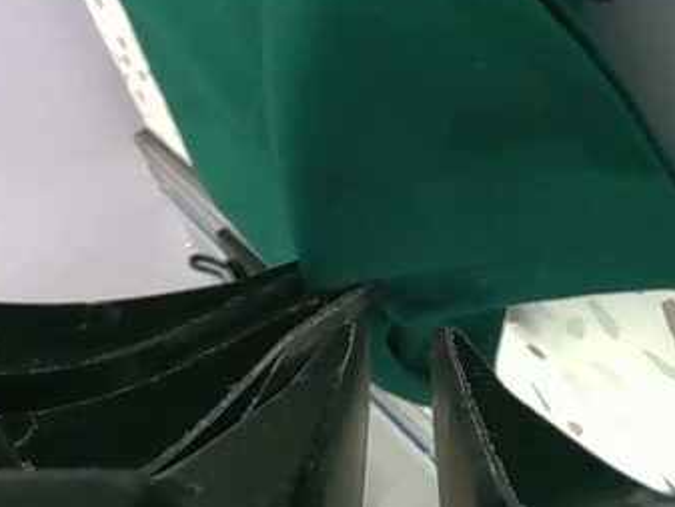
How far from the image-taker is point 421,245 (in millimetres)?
195

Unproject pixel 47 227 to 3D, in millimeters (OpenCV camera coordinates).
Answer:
(-294, -27, 828)

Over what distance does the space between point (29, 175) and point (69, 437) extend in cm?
69.5

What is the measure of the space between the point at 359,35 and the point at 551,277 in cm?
8.3

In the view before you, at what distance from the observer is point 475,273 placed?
0.203 metres

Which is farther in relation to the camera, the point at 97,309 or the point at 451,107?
the point at 97,309

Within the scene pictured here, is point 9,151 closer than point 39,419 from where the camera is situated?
No

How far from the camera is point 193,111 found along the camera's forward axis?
294mm

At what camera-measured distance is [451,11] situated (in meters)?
0.136

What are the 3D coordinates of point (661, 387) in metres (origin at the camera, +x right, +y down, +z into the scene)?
(0.105, 0.043, 0.246)

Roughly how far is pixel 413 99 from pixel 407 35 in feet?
0.057

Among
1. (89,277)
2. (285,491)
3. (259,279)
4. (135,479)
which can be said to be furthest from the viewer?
(89,277)

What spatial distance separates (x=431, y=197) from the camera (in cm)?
18.2

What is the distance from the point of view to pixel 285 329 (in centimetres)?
20.6

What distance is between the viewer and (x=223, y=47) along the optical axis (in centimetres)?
23.8

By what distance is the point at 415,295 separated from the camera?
22.1 cm

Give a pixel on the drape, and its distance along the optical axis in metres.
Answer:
(411, 11), 0.139 metres

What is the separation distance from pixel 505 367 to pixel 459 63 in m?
0.225
